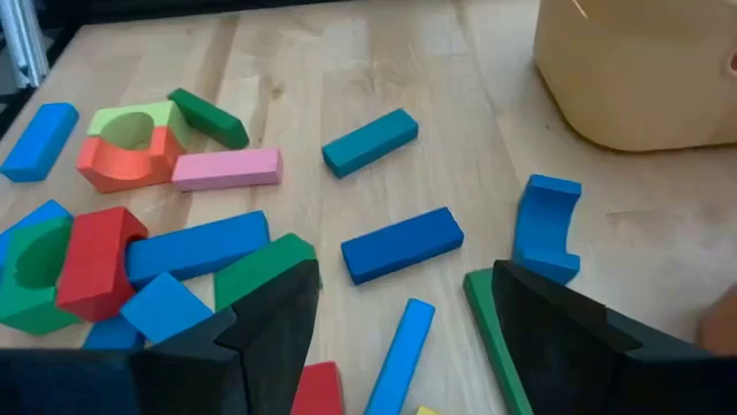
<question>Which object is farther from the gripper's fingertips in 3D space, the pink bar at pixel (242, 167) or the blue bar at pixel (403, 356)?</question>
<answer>pink bar</answer>
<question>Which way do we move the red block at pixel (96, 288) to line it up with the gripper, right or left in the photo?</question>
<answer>right</answer>
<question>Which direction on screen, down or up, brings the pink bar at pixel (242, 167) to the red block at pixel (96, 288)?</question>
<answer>down</answer>
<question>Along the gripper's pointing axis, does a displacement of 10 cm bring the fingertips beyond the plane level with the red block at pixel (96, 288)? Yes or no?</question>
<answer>Yes</answer>
